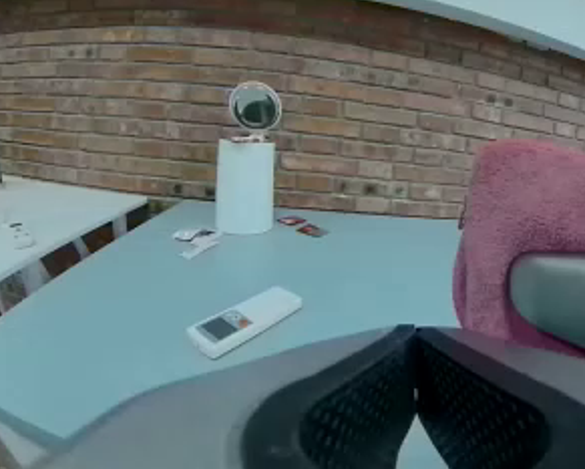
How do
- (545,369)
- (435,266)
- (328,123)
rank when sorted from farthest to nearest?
1. (328,123)
2. (435,266)
3. (545,369)

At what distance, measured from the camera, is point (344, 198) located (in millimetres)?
960

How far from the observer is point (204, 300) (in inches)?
19.58

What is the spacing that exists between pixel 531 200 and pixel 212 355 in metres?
0.37

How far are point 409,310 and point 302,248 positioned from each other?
1.000ft

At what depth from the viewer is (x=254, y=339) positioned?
411mm

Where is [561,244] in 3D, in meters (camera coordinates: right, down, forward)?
(0.089, 0.008, 0.077)

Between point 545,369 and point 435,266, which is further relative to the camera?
point 435,266

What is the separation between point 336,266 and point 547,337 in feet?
1.75

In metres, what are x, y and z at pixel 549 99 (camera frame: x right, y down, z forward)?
(0.874, -0.463, 0.729)

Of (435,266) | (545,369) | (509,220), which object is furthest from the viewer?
(435,266)

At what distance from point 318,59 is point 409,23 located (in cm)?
31.2

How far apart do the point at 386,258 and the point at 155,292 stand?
1.430 feet

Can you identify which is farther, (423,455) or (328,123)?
(328,123)

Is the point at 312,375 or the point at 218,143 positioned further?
the point at 218,143

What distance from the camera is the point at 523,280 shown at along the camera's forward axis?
0.08 m

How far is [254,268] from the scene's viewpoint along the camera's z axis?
604 millimetres

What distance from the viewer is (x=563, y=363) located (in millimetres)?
62

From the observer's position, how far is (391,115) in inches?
33.67

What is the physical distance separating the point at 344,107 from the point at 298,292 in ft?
2.00

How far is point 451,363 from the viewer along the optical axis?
0.276 feet

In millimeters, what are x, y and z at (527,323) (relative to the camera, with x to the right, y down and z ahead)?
(76, 35, 83)

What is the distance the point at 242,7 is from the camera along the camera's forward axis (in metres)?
0.83
